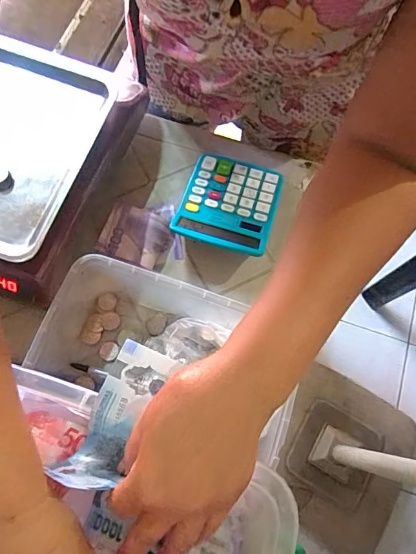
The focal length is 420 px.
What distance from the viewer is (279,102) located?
0.49 metres

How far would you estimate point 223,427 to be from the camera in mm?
255

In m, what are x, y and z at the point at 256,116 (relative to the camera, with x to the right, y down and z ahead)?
(0.061, -0.201, 0.522)

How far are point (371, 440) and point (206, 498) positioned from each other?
0.94 meters

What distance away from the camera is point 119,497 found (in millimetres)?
267

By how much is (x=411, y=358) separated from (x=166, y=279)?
3.274 ft

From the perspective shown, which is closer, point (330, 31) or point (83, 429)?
point (330, 31)

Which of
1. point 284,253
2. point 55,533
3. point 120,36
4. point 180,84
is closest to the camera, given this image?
point 55,533

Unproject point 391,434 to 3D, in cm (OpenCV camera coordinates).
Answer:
(47.5, 40.6, 107.5)

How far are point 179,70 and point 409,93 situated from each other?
33.7 cm

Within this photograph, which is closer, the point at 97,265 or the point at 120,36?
the point at 97,265

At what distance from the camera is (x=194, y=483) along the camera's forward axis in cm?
25.2

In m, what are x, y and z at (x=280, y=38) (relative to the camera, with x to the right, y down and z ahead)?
(0.051, -0.169, 0.295)

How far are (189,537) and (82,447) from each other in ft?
0.35

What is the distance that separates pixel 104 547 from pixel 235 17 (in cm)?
40.8

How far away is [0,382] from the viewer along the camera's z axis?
10.44 inches

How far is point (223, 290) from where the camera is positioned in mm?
521

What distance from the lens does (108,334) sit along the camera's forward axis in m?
0.49

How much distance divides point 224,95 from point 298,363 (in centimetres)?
36.7

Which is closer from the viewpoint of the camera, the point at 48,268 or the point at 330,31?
the point at 330,31

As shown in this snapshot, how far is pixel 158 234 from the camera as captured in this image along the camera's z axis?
1.684ft

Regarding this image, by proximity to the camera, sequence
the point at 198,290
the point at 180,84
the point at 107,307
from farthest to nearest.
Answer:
1. the point at 180,84
2. the point at 107,307
3. the point at 198,290

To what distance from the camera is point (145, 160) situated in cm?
57.9
